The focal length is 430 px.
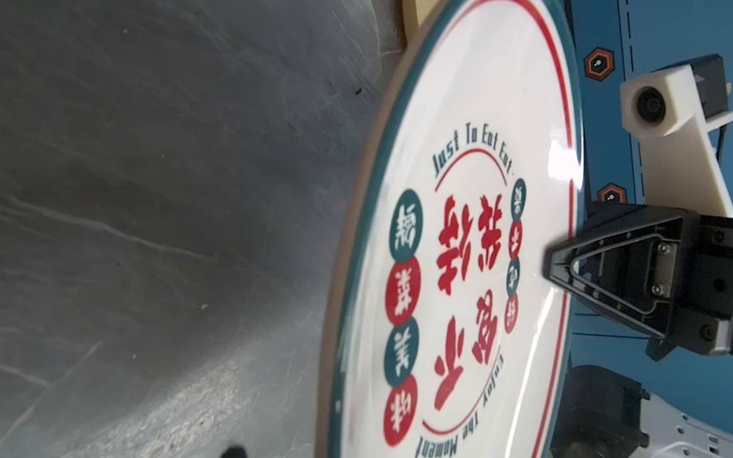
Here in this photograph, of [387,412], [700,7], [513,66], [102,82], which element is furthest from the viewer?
[700,7]

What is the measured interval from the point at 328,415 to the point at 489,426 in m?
0.135

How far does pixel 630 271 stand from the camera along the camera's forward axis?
0.229 metres

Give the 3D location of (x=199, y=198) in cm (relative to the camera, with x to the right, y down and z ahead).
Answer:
(-8.2, -1.4, 22.7)

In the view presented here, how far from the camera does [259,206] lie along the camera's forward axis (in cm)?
25.5

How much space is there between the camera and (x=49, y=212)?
17.9 cm

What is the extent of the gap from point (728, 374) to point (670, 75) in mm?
643

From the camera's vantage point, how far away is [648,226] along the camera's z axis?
213 mm

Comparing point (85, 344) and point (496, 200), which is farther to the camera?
point (85, 344)

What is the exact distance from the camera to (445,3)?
0.091 meters

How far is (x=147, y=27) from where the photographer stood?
0.211 m

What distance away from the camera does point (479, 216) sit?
0.146 meters

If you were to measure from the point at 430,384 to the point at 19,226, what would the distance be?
15.8cm

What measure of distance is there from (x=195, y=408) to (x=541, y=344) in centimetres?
17.8

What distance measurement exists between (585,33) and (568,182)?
54.1 centimetres

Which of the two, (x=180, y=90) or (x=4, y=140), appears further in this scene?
(x=180, y=90)

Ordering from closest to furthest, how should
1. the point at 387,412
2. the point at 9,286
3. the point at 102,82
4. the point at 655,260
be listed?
the point at 387,412 < the point at 9,286 < the point at 102,82 < the point at 655,260

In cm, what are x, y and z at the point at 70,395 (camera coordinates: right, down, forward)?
(-11.3, 6.0, 18.2)

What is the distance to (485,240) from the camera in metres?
0.155

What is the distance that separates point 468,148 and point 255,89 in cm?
16.9

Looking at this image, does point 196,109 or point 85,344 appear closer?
point 85,344

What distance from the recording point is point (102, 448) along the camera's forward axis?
18.9 cm

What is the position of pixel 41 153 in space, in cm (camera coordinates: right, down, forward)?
(-12.2, -2.7, 17.8)
